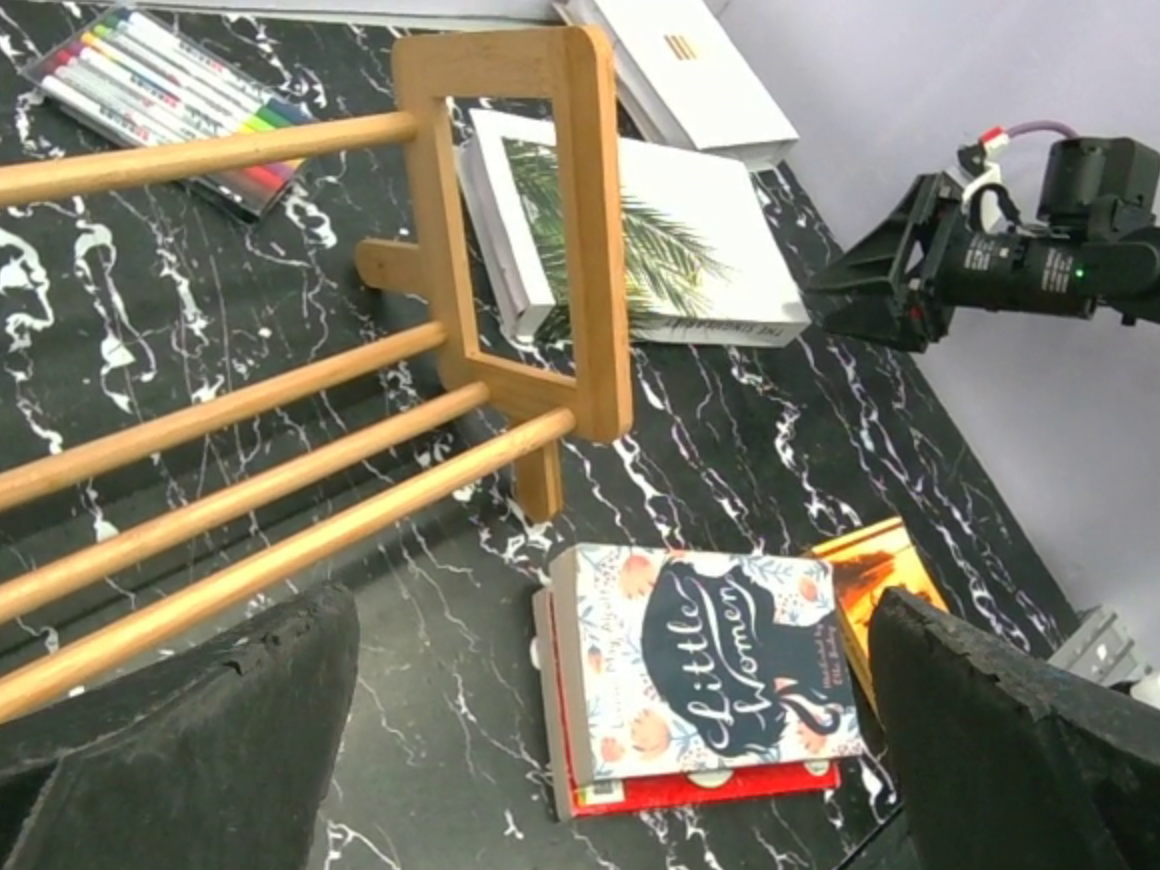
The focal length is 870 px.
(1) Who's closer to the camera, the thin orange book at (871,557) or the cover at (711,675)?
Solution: the cover
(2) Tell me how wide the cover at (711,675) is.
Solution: 12.6 cm
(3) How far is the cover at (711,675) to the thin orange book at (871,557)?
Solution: 21.6 cm
